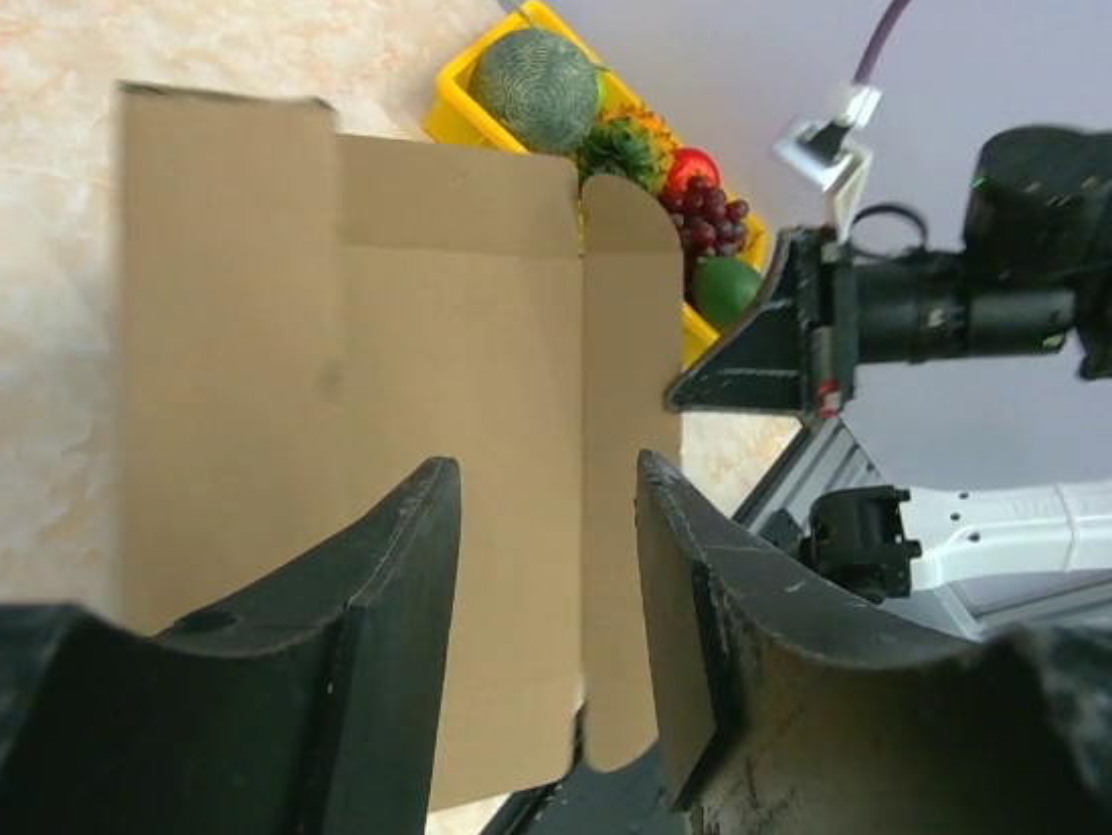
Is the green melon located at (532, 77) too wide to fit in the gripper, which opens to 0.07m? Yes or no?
Yes
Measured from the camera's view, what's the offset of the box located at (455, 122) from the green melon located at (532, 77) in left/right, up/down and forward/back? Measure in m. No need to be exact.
Left 0.07m; down 0.03m; forward 0.02m
